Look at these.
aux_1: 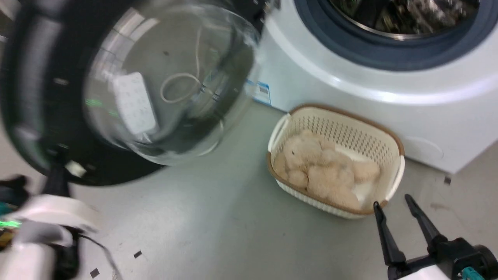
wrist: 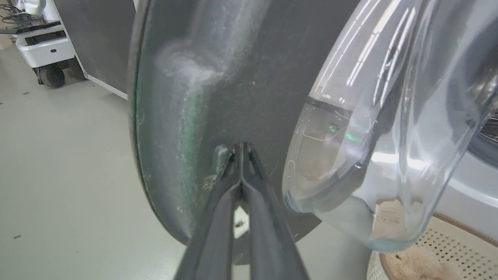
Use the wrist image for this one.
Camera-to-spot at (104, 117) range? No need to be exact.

43 in

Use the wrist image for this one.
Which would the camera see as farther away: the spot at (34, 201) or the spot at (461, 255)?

The spot at (34, 201)

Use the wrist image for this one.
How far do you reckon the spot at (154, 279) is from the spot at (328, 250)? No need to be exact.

19 in

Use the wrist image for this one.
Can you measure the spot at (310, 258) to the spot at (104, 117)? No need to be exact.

47 in

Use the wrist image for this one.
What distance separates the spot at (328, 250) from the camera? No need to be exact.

22 in

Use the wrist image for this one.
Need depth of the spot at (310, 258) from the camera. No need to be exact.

21 in

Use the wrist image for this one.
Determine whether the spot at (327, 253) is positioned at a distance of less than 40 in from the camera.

Yes

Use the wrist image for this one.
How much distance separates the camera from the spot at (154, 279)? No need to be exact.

21 in

